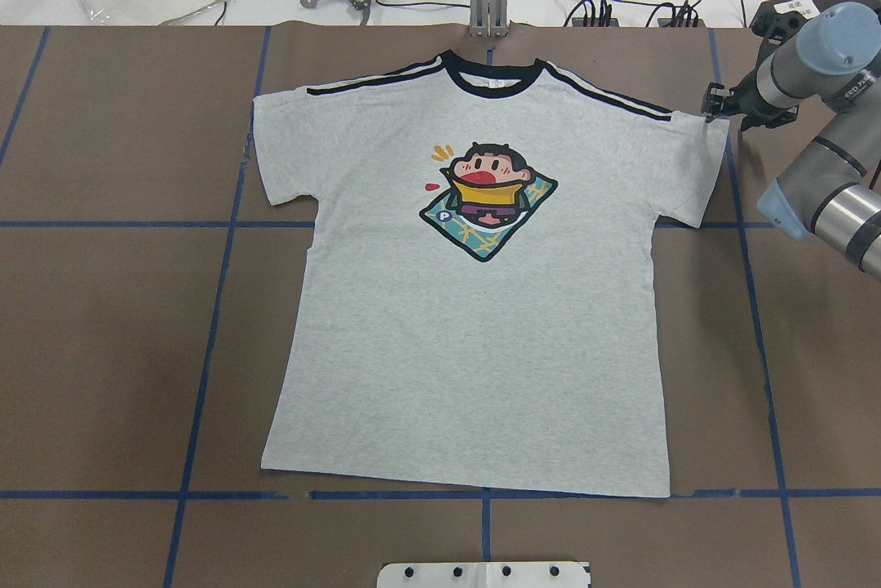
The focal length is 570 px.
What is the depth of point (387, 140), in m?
0.945
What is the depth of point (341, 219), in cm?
89.0
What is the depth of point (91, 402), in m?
0.792
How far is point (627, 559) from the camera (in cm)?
73.3
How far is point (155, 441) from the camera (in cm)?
77.3
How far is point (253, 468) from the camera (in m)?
0.763
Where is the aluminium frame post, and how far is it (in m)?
(488, 17), 0.990 m
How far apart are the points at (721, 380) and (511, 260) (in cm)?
35.1
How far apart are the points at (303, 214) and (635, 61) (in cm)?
63.6
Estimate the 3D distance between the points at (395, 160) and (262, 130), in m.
0.230
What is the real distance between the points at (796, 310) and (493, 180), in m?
0.507
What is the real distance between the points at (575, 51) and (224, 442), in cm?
85.3
